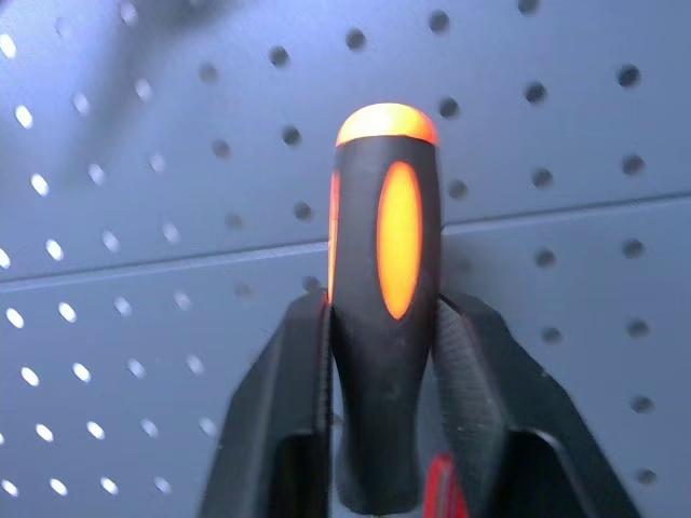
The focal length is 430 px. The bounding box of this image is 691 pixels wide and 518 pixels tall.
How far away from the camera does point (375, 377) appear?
0.281ft

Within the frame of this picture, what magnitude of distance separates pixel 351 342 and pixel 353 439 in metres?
0.021

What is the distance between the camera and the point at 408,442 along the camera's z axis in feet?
0.288

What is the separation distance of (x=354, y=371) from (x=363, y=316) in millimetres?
12

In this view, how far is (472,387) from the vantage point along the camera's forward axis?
2.75 inches

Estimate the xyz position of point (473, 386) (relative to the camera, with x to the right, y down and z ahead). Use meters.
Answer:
(0.021, 0.021, 0.069)

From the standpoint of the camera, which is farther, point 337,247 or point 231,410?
point 337,247

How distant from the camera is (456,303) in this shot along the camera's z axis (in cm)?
8.6

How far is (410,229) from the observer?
8.5 centimetres

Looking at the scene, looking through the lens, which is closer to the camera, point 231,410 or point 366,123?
point 231,410

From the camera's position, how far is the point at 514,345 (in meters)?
0.072

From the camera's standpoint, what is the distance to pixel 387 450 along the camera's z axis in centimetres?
8.7

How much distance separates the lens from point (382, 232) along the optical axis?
0.279 ft

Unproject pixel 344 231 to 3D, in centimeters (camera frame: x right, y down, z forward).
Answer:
(0.0, -0.6, 8.9)

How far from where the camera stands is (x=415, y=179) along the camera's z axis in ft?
0.283

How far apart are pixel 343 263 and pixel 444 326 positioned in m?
0.024

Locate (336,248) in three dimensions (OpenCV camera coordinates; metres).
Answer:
(-0.002, -0.003, 0.091)

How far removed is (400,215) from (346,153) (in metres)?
0.018
